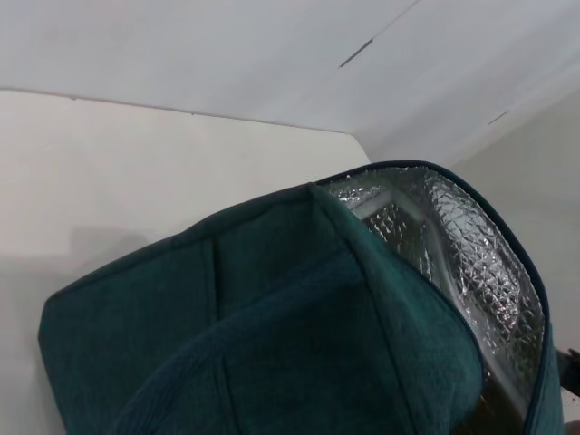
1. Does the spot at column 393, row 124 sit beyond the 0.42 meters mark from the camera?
yes
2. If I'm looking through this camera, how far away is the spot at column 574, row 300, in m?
about 1.554 meters
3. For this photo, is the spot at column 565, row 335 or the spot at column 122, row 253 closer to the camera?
the spot at column 122, row 253
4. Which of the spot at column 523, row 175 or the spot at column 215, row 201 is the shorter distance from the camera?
the spot at column 215, row 201
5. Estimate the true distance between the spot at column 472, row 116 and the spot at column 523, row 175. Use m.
about 0.527 meters
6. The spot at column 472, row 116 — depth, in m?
about 1.134 meters
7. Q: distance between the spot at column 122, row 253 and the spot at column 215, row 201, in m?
about 0.128 meters
